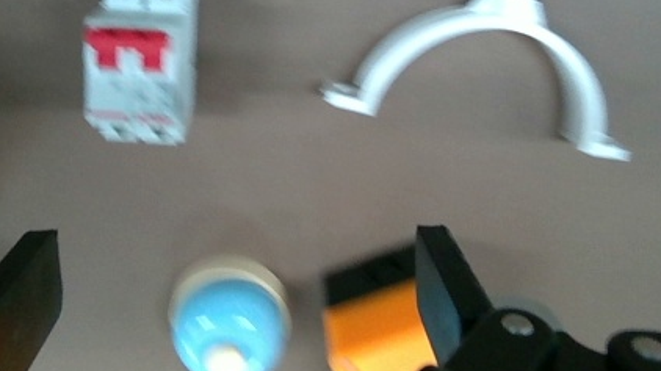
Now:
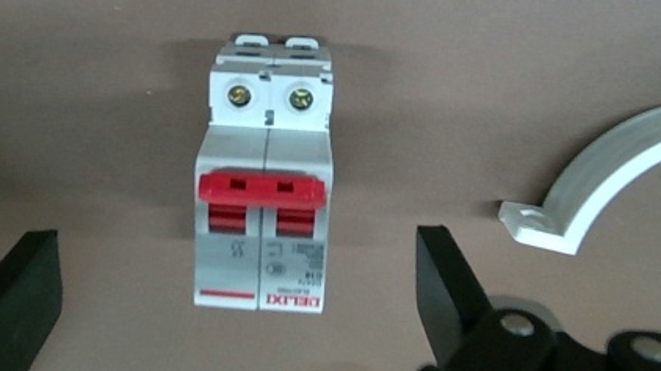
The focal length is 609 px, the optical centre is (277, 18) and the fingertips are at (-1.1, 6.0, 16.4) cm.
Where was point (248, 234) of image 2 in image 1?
[123, 73]
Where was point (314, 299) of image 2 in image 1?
[167, 119]
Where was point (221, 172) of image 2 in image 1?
[100, 27]
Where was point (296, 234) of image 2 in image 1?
[156, 73]
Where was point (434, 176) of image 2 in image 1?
[276, 63]
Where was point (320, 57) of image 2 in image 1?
out of view
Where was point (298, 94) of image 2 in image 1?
out of view
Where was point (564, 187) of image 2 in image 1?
[365, 67]
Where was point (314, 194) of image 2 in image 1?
[164, 43]
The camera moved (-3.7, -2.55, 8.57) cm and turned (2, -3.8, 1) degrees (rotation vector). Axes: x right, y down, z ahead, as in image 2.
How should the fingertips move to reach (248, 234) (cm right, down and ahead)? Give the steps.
Match in image 1: (123, 73)
Lens distortion: small
With the camera's turn undone = (123, 73) rotated by (-2, 3.8, -1) degrees = (166, 96)
Shift in y = 96 - 234 = -138 px
Pixels from centre = 96 - 18 = 78 px
Depth = (focal length × move down - pixels from centre × move ahead) / shift = (609 × (-2.55) - 78 × 8.57) / (-138) = (-1552.95 - 668.46) / (-138) = -2221.41 / (-138) = 16.1 cm
Right of the camera = (x - centre x) × depth / focal length = (248 - 277) × 16.1 / 609 = -0.8 cm
Down from the camera = (y - centre y) × depth / focal length = (234 - 18) × 16.1 / 609 = 5.7 cm
From the fingertips = (right, down, depth) - fingertips = (-0.8, 5.7, 16.1) - (-1.1, 6.0, 16.4) = (0.3, -0.3, -0.3) cm
Between the fingers? yes
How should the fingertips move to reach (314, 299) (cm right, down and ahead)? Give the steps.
Match in image 1: (167, 119)
Lens distortion: small
With the camera's turn undone = (167, 119) rotated by (-2, 3.8, -1) degrees = (210, 141)
Shift in y = 141 - 299 = -158 px
Pixels from centre = 141 - 18 = 123 px
Depth = (focal length × move down - pixels from centre × move ahead) / shift = (609 × (-2.55) - 123 × 8.57) / (-158) = (-1552.95 - 1054.11) / (-158) = -2607.06 / (-158) = 16.5 cm
Right of the camera = (x - centre x) × depth / focal length = (314 - 277) × 16.5 / 609 = 1.0 cm
Down from the camera = (y - centre y) × depth / focal length = (299 - 18) × 16.5 / 609 = 7.6 cm
From the fingertips = (right, down, depth) - fingertips = (1.0, 7.6, 16.5) - (-1.1, 6.0, 16.4) = (2.1, 1.6, 0.1) cm
Between the fingers? maybe
